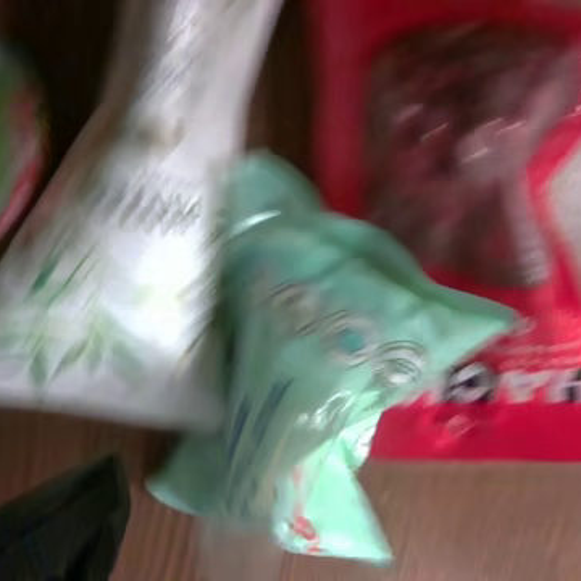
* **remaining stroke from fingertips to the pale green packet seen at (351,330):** 2.0 inches
